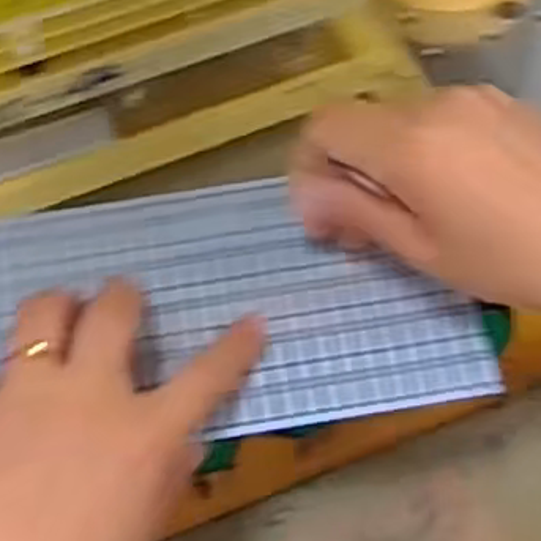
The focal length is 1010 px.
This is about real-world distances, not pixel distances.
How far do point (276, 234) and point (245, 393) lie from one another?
0.249 feet

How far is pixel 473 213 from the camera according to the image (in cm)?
34.1

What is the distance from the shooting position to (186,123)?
17.90 inches

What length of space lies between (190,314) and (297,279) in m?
0.046

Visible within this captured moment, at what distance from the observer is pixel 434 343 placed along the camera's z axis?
397 millimetres

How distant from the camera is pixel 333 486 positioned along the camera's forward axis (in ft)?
1.495

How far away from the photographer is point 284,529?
44.5 cm

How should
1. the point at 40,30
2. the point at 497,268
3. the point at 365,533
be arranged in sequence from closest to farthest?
1. the point at 497,268
2. the point at 40,30
3. the point at 365,533

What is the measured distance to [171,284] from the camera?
412 millimetres

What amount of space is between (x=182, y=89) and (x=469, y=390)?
0.187 meters

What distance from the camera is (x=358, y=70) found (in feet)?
1.551

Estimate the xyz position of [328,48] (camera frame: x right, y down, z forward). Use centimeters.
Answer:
(2.7, -10.2, 47.7)

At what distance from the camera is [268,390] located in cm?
38.5

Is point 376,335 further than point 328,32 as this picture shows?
No

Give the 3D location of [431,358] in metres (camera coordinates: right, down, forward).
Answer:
(0.063, 0.034, 0.393)

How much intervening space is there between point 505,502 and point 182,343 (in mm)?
169

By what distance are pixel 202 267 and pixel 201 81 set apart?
9.6 centimetres

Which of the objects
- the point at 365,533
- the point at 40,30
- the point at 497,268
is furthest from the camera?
the point at 365,533

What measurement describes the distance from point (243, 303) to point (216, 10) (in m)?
0.122

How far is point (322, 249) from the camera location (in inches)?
16.43

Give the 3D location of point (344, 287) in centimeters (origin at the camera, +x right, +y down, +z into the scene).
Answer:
(3.0, 0.7, 41.2)

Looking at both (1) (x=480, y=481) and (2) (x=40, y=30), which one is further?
(1) (x=480, y=481)

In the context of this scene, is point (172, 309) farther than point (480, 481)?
No
